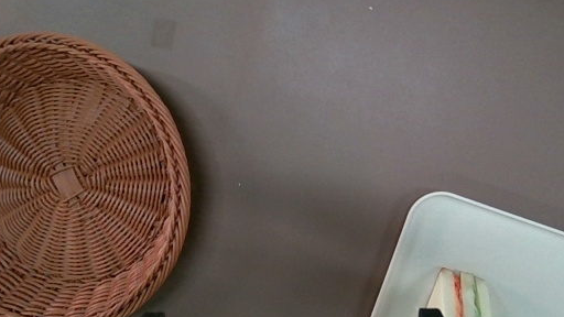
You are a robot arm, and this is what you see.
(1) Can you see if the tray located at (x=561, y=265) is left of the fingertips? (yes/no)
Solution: no
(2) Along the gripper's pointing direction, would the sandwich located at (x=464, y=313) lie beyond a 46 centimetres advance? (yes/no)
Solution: no
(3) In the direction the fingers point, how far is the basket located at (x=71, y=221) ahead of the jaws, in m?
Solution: 0.282 metres
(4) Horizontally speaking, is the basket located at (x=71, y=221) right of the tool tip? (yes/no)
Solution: no
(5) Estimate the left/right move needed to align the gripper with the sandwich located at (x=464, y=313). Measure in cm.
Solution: right 14.7 centimetres
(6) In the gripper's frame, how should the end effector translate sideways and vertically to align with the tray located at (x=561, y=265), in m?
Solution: right 0.248 metres, down 0.092 metres
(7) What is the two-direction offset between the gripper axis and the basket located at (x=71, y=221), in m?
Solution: left 0.252 metres, down 0.060 metres
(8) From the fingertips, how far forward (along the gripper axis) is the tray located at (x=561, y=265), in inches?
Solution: 9.4 inches
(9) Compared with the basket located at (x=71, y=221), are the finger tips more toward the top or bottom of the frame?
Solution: bottom
